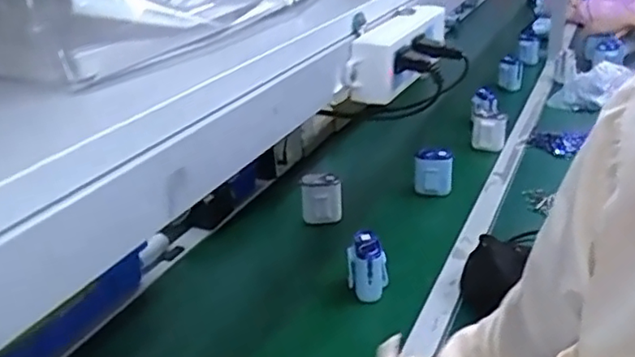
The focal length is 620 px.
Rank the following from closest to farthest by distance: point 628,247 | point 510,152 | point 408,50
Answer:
point 628,247
point 408,50
point 510,152

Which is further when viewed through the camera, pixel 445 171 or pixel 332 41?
pixel 445 171

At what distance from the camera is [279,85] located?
15.37 inches

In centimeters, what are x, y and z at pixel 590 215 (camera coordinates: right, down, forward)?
(12.9, 1.7, 29.0)

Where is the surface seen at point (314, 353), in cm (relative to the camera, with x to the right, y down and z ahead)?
(-0.4, 24.3, 85.5)

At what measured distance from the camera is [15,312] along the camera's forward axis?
232 mm

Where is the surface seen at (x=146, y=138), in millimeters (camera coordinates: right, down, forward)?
(-79, -19, 286)

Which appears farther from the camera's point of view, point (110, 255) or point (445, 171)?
point (445, 171)

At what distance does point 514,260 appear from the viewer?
0.845 m

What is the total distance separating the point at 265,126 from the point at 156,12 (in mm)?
91

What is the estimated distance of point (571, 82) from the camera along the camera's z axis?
5.334 ft

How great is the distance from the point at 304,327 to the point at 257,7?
0.535 m

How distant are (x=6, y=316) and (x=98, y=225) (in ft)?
0.168

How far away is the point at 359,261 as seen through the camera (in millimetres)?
869

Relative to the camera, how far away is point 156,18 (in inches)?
13.53

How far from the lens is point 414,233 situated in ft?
4.152

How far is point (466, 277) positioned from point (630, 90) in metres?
0.646

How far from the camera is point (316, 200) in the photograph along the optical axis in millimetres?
1076

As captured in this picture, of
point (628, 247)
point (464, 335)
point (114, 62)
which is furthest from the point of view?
point (464, 335)

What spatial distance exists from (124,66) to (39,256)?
13.3 cm

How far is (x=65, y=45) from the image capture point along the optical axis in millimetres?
312

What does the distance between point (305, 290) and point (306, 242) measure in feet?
0.882

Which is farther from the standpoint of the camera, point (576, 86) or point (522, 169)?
point (576, 86)
